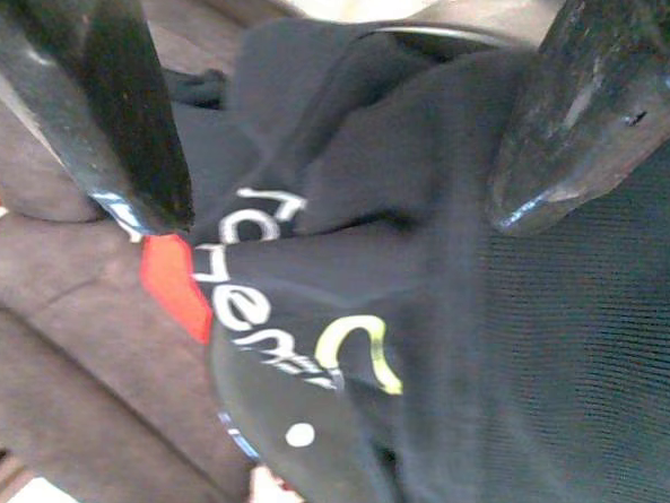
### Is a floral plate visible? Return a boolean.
false

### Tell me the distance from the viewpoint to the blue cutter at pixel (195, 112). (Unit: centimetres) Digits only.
no blue cutter visible

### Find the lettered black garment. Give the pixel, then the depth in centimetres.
(421, 355), 13.4 cm

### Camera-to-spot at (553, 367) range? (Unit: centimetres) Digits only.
10.7

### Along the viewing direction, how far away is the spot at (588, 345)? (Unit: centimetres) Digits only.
10.3

